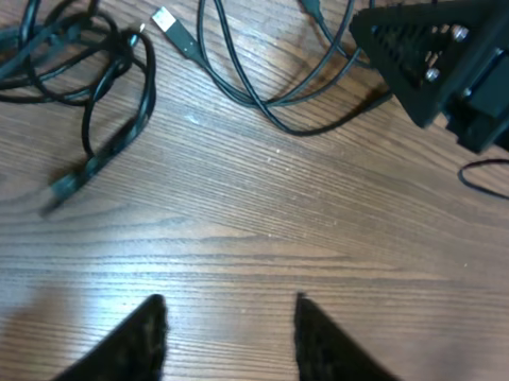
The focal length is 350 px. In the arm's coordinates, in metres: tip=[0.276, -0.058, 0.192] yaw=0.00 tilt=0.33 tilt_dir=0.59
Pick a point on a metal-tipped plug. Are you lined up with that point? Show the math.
Metal-tipped plug: at (168, 21)
Where the gripper would land: (166, 166)
Gap right in the image: about 0.005 m
Gap up in the image: about 0.108 m
Image right, in the arm's axes = (cos(yaw), sin(yaw)) = (cos(0.00), sin(0.00)) = (1.000, 0.000)
Image up, in the arm's axes = (-sin(yaw), cos(yaw)) = (0.000, 1.000)
Move = gap right * image right + gap up * image up = 0.005 * (1.000, 0.000) + 0.108 * (0.000, 1.000) = (0.005, 0.108) m
Goal = tip + move = (0.276, -0.058) + (0.005, 0.108) = (0.281, 0.050) m
Distance to move = sqrt(0.005^2 + 0.108^2) = 0.108 m
Lined up (within 0.02 m)? 0.108 >= 0.02, so no
